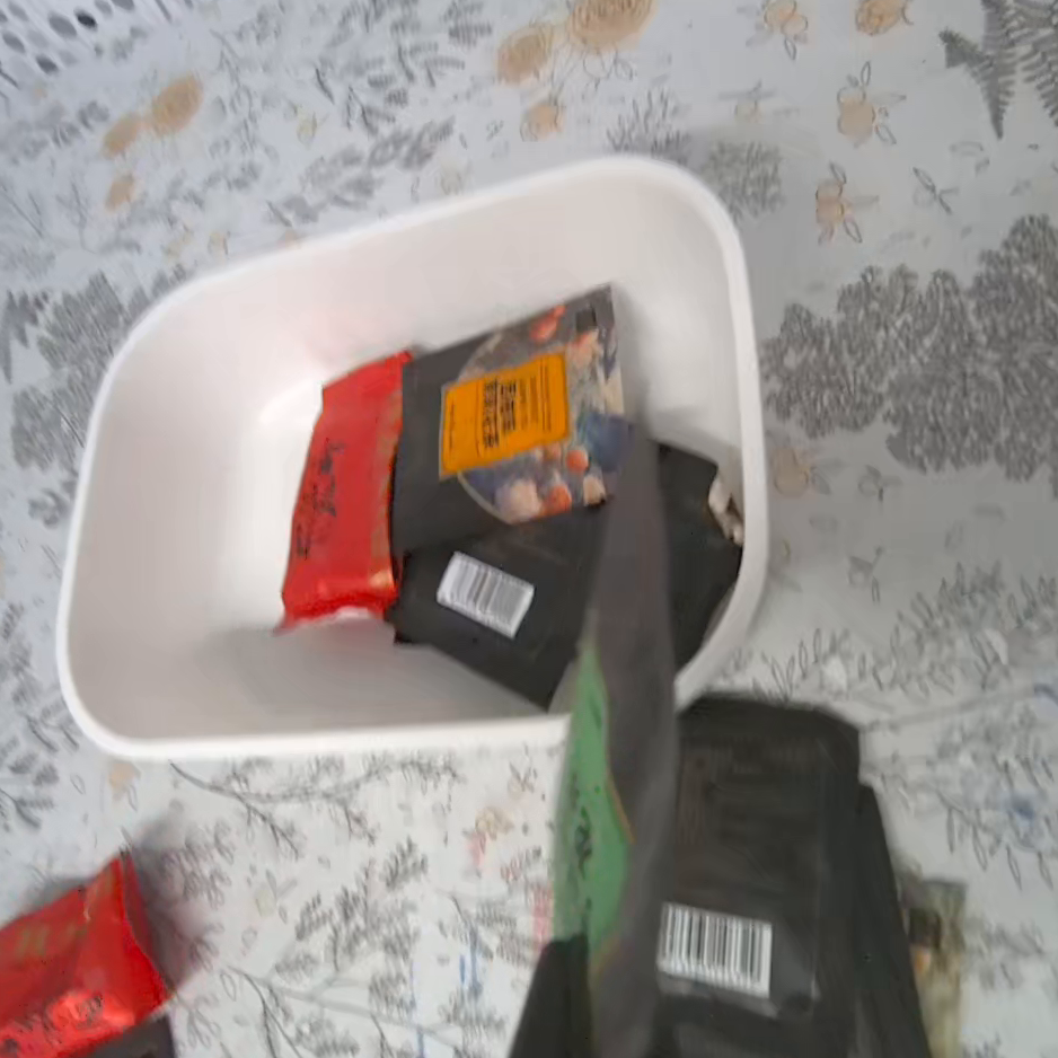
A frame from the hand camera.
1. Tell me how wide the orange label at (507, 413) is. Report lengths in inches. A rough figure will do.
Roughly 2 inches
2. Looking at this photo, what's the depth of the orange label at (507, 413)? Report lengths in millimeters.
Roughly 268 millimeters
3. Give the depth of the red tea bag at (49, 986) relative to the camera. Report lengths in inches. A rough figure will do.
Roughly 11 inches
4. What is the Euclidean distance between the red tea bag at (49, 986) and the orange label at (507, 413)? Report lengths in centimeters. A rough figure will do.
Roughly 26 centimeters
